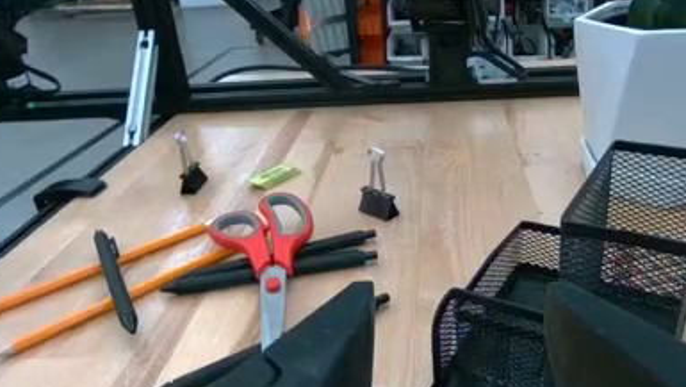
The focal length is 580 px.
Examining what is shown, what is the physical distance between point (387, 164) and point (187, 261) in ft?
0.698

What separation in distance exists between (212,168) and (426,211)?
24.1 cm

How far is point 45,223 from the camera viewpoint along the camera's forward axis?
522 millimetres

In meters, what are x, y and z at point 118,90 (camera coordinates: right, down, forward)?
(-0.304, -0.141, 0.826)

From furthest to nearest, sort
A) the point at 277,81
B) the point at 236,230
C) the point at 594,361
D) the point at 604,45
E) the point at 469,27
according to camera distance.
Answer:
the point at 277,81 > the point at 469,27 > the point at 236,230 > the point at 604,45 > the point at 594,361

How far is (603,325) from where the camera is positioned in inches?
3.16

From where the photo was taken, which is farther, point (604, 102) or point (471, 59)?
point (471, 59)

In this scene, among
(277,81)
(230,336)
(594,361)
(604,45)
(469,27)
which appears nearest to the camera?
(594,361)

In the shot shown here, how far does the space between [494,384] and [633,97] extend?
0.798 feet

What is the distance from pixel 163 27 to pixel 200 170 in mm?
261

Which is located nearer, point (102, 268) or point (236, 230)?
point (102, 268)

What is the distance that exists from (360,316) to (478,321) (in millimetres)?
195

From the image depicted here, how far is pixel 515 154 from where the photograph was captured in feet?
1.806

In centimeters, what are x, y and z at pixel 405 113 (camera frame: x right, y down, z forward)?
(7.7, -9.7, 69.5)

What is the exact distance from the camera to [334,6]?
268.1 centimetres

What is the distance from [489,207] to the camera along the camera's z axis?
46.0 cm

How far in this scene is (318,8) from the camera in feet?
8.938

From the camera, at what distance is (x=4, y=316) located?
0.399m

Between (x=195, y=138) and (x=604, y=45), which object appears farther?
(x=195, y=138)

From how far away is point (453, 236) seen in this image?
1.398ft

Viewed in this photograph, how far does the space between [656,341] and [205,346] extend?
1.007 feet

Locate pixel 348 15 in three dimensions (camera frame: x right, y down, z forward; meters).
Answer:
(0.032, -0.805, 2.635)

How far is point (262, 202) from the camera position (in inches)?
17.77
